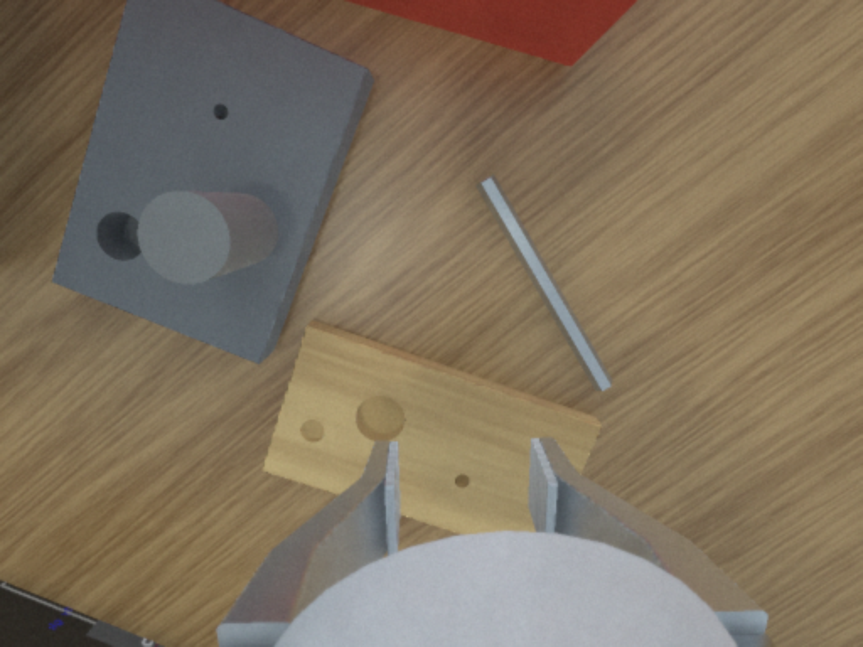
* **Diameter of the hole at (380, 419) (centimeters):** 1.7 cm
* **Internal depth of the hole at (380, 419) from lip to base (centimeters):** 0.7 cm
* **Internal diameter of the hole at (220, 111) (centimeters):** 0.4 cm
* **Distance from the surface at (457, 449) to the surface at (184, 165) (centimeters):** 12.3 cm
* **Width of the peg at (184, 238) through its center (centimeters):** 2.1 cm
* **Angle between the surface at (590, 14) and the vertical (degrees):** 0 deg
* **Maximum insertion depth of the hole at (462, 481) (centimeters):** 0.4 cm
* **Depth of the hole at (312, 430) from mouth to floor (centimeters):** 0.3 cm
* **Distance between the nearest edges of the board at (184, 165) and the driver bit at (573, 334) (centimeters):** 4.2 cm
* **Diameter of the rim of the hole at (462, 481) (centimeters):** 0.5 cm
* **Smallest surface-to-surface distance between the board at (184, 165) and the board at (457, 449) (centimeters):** 0.8 cm
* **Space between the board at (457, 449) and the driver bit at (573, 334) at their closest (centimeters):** 1.0 cm
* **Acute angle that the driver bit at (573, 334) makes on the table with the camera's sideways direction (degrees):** 58 deg
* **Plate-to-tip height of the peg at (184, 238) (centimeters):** 3.8 cm
